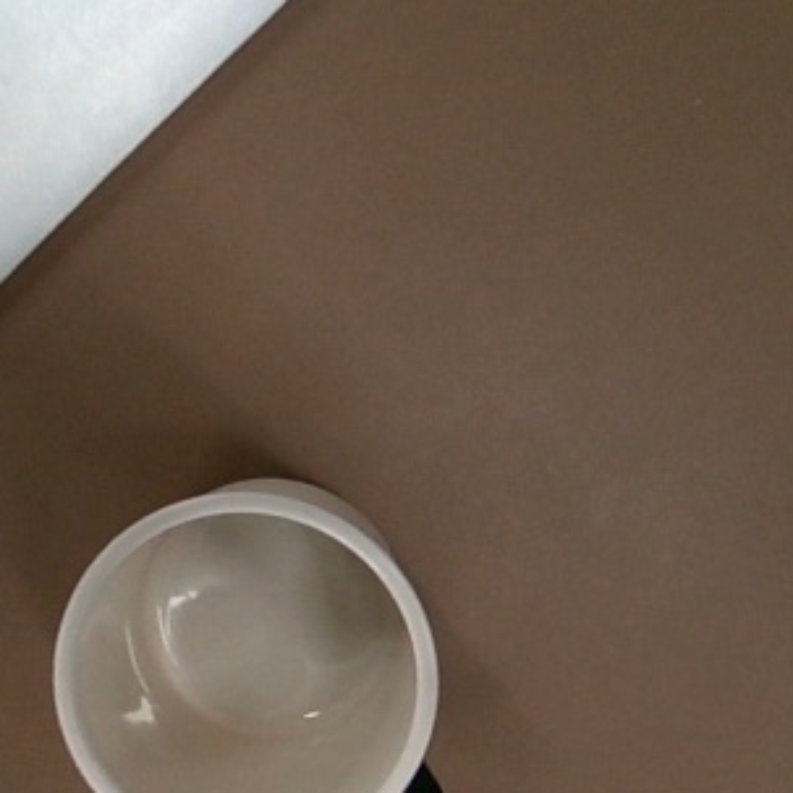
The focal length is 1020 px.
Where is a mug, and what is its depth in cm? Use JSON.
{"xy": [244, 671], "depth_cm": 33.4}
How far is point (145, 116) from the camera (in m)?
0.315
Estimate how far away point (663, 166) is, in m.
0.316
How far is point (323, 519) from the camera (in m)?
0.268
